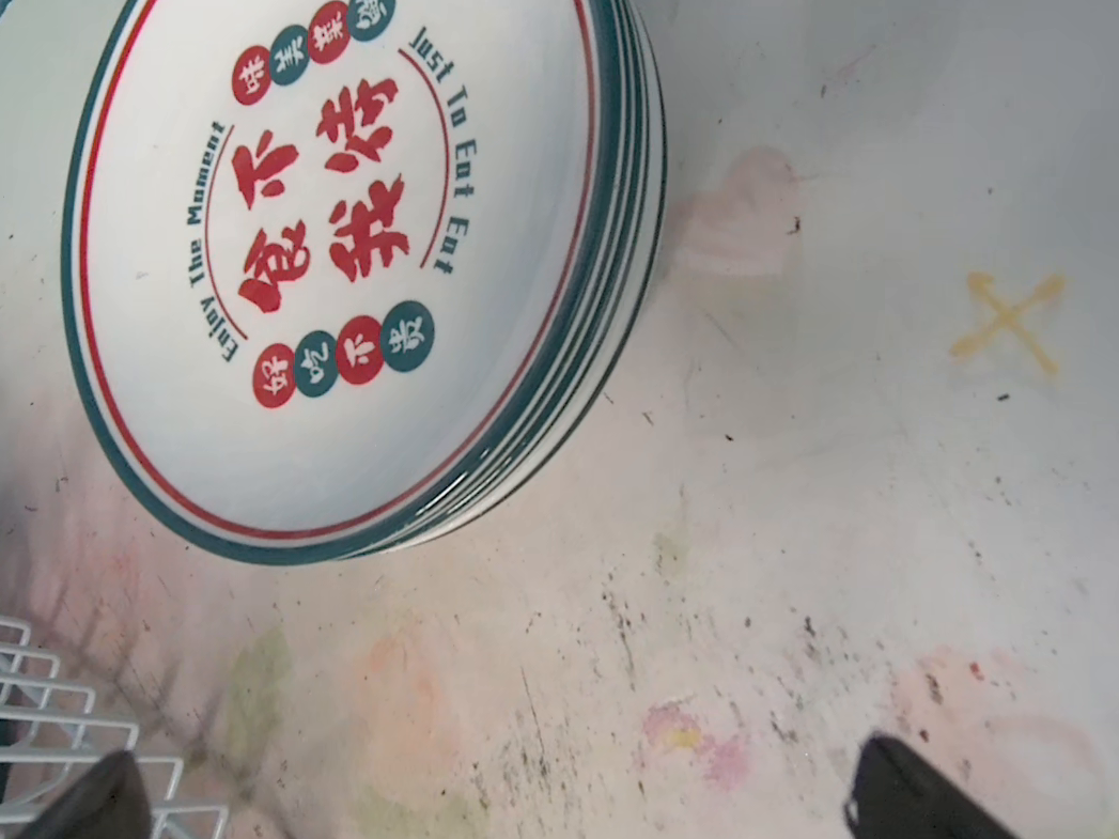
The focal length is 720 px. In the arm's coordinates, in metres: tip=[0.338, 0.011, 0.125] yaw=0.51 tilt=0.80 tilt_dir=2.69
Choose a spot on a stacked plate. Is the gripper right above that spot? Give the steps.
Stacked plate: pixel (337, 175)
Where the gripper would land: (700, 637)
Offset right in the image ≈ -0.090 m
Offset up in the image ≈ 0.124 m
Image right, in the arm's axes = (cos(yaw), sin(yaw)) = (cos(0.51), sin(0.51)) = (0.873, 0.488)
Image up, in the arm's axes = (-sin(yaw), cos(yaw)) = (-0.488, 0.873)
Move = offset right × image right + offset up × image up = -0.090 × (0.873, 0.488) + 0.124 × (-0.488, 0.873) = (-0.139, 0.064) m
Goal = tip + move = (0.338, 0.011) + (-0.139, 0.064) = (0.199, 0.075) m
Length of the move = √((-0.139)² + 0.064²) = 0.153 m
Lined up (within 0.02 m)? 0.153 ≥ 0.02, so no
